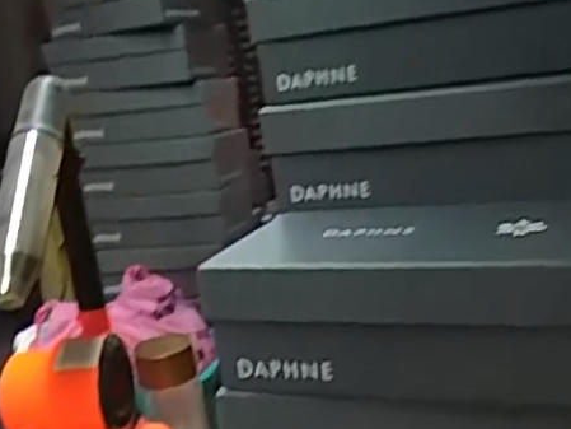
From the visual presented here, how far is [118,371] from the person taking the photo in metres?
0.941

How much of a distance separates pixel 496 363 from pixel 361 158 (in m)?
0.233

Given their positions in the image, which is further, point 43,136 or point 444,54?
point 43,136

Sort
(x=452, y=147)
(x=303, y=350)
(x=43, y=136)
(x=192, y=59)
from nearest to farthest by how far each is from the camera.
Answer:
1. (x=303, y=350)
2. (x=452, y=147)
3. (x=43, y=136)
4. (x=192, y=59)

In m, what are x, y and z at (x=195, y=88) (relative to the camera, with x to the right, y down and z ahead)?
(-0.148, -0.206, 1.321)

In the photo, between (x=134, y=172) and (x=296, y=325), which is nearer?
(x=296, y=325)

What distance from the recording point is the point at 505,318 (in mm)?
485

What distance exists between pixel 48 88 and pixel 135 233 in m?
0.562

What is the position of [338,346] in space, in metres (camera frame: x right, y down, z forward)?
(0.036, 0.089, 0.538)

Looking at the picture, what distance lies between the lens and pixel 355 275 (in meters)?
0.518

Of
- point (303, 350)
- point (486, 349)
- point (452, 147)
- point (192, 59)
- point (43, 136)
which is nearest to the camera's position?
point (486, 349)

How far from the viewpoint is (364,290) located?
51.6 cm

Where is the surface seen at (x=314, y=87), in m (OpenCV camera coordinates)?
(0.025, -0.108, 0.684)

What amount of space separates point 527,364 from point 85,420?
0.573 m

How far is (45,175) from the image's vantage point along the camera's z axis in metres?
0.831

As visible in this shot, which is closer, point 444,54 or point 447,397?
point 447,397

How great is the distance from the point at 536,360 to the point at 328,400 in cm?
14.7

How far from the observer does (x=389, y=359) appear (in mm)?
528

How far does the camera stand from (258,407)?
0.580m

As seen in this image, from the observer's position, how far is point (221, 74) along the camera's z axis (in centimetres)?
134.4

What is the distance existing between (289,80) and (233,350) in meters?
0.231

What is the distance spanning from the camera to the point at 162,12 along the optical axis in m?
1.183

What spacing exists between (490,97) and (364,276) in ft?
0.668
